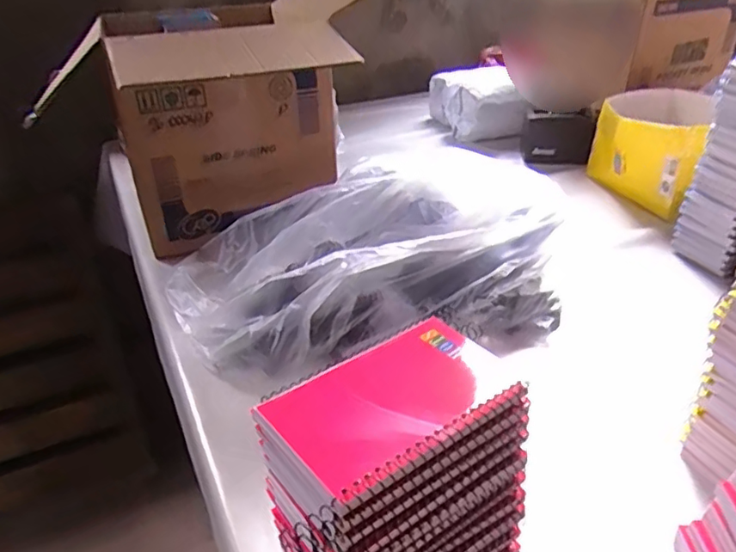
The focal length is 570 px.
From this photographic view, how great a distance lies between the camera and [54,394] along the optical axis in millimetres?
1374

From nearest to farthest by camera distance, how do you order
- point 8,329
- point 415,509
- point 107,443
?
point 415,509, point 8,329, point 107,443

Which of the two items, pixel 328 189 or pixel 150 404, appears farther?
pixel 150 404

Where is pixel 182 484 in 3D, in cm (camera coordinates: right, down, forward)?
(-44.5, 50.1, 135.9)

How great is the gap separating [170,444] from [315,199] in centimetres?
105.4

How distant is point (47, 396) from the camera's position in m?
1.367

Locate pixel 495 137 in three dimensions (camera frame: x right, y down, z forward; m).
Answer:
(0.255, -0.277, 1.128)

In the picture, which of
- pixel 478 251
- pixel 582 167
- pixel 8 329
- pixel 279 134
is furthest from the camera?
pixel 8 329

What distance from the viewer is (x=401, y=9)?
4.912ft

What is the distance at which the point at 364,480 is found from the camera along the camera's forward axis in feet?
0.857

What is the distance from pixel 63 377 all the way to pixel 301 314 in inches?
43.32

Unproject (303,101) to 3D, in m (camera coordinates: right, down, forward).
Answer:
(-0.087, -0.233, 0.757)

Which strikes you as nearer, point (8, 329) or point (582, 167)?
point (582, 167)

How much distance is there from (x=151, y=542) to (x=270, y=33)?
3.646 feet

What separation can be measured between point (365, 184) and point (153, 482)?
3.518 feet

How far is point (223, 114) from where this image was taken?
0.727 metres

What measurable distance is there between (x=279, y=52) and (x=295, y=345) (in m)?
0.461

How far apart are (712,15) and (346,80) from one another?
0.781 m

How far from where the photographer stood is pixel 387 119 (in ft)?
4.377

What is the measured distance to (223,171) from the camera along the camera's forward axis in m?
0.764

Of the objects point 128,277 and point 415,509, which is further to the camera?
point 128,277

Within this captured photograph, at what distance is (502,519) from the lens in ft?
1.129

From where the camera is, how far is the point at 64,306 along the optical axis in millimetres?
1343
